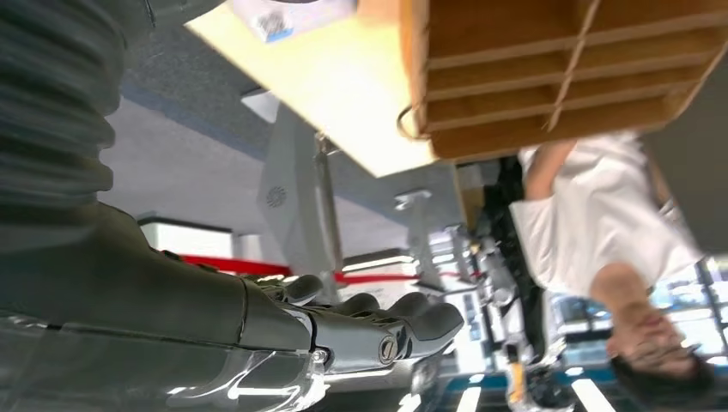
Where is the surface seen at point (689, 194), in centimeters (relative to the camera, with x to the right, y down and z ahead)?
(28.5, -1.4, 31.9)

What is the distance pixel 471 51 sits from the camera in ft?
0.76

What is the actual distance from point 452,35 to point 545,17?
0.207 ft

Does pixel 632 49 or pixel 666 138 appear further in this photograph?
pixel 666 138

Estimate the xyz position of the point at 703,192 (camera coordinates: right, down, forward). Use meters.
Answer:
(0.294, -0.016, 0.316)

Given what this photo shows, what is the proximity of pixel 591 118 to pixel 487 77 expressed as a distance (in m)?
0.10

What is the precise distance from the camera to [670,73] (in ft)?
0.87

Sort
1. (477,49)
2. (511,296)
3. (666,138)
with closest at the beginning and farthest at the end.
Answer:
(477,49) < (666,138) < (511,296)

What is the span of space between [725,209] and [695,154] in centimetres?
5.3

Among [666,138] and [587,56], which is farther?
[666,138]

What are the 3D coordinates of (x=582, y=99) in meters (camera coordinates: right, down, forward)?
(0.161, -0.081, 0.269)

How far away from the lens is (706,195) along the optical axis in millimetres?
315

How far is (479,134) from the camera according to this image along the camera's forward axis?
0.977 feet

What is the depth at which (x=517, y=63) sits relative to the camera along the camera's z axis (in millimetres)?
250

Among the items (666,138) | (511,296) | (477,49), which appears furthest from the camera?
(511,296)

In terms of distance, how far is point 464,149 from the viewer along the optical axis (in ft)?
0.98

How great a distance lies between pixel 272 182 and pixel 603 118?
4.626 feet

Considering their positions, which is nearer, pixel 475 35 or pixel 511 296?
pixel 475 35

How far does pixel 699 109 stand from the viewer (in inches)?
13.38

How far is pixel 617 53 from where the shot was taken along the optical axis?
0.816 feet

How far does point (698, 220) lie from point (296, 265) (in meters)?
1.31

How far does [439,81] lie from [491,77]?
0.116 ft

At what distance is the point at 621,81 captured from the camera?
26.8cm
